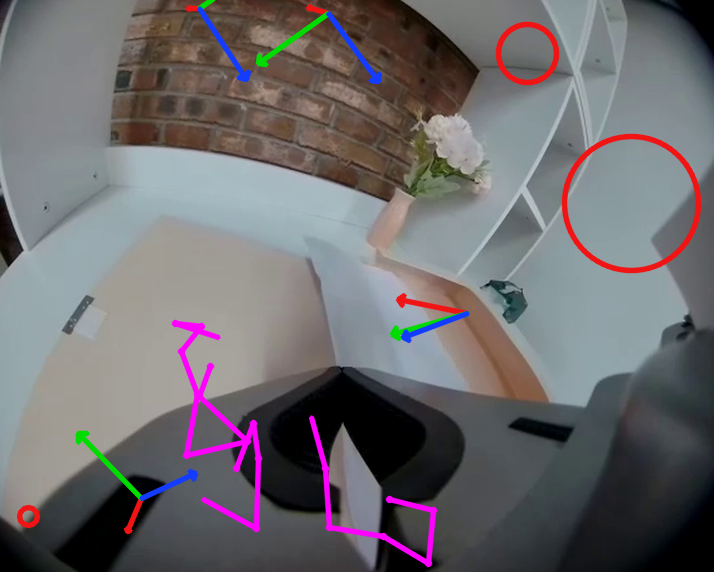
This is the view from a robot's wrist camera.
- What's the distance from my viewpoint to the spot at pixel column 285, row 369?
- 14.2 cm
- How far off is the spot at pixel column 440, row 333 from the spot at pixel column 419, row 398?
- 22.4 cm
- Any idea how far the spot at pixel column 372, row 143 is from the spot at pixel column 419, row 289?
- 37.0 cm
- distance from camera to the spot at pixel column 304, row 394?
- 7.6 cm
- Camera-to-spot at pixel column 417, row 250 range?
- 43.9 cm
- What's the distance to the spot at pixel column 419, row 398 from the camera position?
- 7.3 cm
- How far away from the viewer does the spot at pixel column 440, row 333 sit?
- 27.4 cm
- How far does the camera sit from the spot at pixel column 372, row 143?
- 39.6 cm
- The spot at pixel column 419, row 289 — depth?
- 31.9 cm
